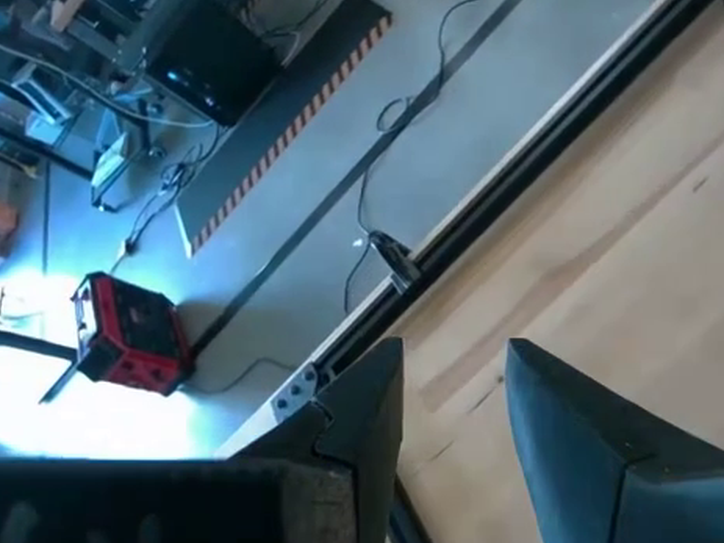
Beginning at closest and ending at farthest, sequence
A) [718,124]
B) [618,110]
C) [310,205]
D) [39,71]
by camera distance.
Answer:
[718,124], [618,110], [310,205], [39,71]

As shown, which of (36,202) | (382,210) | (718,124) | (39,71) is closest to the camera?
(718,124)

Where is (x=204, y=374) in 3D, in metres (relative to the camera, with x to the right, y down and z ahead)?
(-0.650, 0.430, 2.179)

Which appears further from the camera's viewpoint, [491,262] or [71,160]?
[71,160]

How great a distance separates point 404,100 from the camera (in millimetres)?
1986

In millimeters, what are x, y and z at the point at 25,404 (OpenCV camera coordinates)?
(-2009, 801, 3239)

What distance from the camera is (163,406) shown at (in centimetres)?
229.0

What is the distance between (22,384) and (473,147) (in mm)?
3228

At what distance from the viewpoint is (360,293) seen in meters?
1.754

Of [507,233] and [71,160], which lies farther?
[71,160]

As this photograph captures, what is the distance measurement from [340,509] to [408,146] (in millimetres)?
1895

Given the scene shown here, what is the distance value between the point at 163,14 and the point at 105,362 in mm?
1613

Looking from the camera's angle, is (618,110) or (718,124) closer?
(718,124)

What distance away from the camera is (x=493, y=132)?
1.627 metres

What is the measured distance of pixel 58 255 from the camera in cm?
382.2

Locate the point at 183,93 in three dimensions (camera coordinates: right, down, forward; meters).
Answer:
(-0.877, -0.886, 2.612)

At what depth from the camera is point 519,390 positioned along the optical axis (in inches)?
3.59

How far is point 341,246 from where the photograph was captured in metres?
1.909

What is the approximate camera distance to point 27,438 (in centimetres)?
304.0

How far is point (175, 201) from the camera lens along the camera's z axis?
9.654 ft

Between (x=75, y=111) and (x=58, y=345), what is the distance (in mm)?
1558

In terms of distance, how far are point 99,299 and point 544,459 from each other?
230.7 cm

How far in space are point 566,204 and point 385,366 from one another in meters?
0.358
